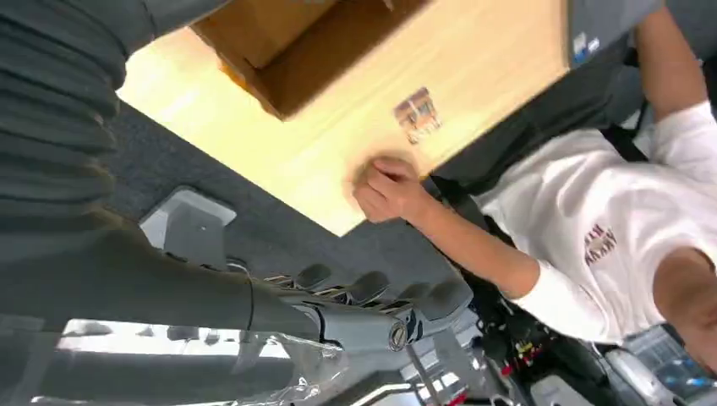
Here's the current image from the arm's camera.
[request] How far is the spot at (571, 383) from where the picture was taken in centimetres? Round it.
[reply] 144 centimeters
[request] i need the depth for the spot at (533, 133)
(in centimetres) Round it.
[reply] 85 centimeters
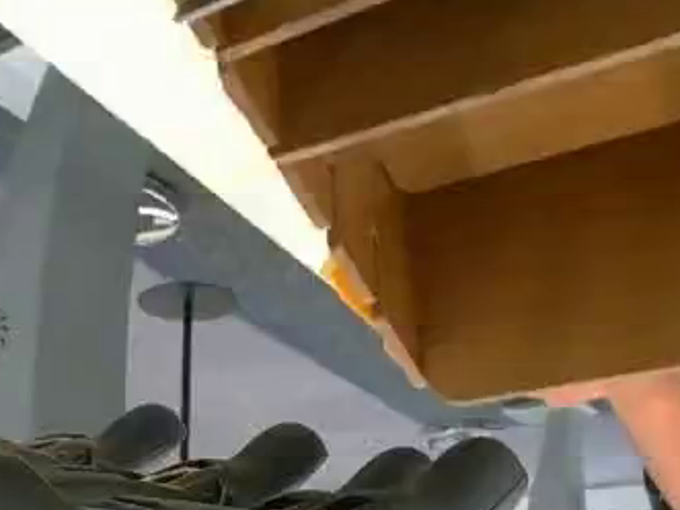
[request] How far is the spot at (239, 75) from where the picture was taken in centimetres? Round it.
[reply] 18 centimeters
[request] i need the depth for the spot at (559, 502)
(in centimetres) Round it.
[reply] 343 centimeters
